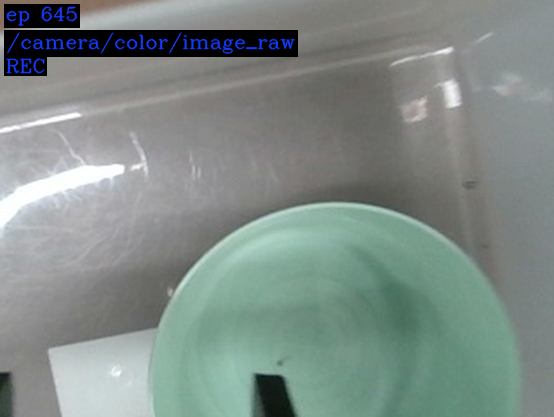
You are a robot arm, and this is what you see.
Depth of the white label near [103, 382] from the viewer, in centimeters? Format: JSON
{"value_cm": 26}
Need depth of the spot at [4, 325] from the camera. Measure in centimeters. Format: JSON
{"value_cm": 25}
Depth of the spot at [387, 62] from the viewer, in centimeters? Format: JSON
{"value_cm": 26}
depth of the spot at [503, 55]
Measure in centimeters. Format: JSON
{"value_cm": 24}
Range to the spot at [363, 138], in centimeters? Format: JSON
{"value_cm": 27}
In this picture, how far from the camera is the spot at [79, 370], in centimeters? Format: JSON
{"value_cm": 26}
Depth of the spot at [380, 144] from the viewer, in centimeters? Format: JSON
{"value_cm": 27}
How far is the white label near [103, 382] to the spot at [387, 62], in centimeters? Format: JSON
{"value_cm": 17}
